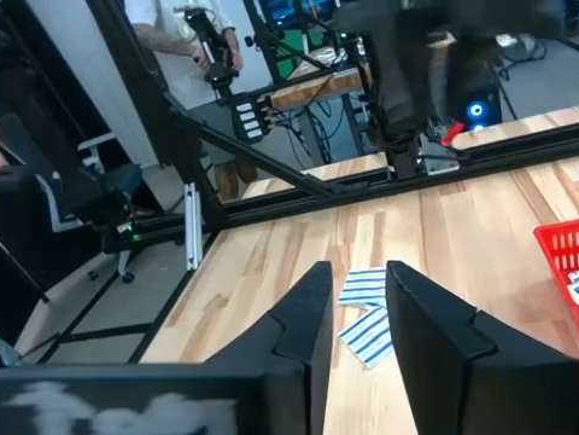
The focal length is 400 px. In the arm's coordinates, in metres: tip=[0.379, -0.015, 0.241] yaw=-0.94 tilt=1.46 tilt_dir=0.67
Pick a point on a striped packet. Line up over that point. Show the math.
Striped packet: at (362, 294)
Going straight down, the gripper lands: below the image
Gap right in the image: about -0.051 m
Gap up in the image: about 0.295 m
Image right, in the arm's axes = (cos(yaw), sin(yaw)) = (cos(-0.94), sin(-0.94)) = (0.590, -0.808)
Image up, in the arm's axes = (-sin(yaw), cos(yaw)) = (0.808, 0.590)
Move = gap right * image right + gap up * image up = -0.051 * (0.590, -0.808) + 0.295 * (0.808, 0.590) = (0.208, 0.215) m
New position = tip + move = (0.379, -0.015) + (0.208, 0.215) = (0.587, 0.200) m
Length of the move = sqrt(0.208^2 + 0.215^2) = 0.299 m
Lined up to begin with (within 0.02 m)? 0.299 >= 0.02, so no
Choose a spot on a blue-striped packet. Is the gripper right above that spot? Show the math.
Blue-striped packet: at (364, 336)
Going straight down, the gripper lands: below the image
Gap right in the image: about -0.055 m
Gap up in the image: about 0.227 m
Image right, in the arm's axes = (cos(yaw), sin(yaw)) = (cos(-0.94), sin(-0.94)) = (0.590, -0.808)
Image up, in the arm's axes = (-sin(yaw), cos(yaw)) = (0.808, 0.590)
Move = gap right * image right + gap up * image up = -0.055 * (0.590, -0.808) + 0.227 * (0.808, 0.590) = (0.151, 0.178) m
New position = tip + move = (0.379, -0.015) + (0.151, 0.178) = (0.530, 0.163) m
Length of the move = sqrt(0.151^2 + 0.178^2) = 0.233 m
Lined up (within 0.02 m)? 0.233 >= 0.02, so no
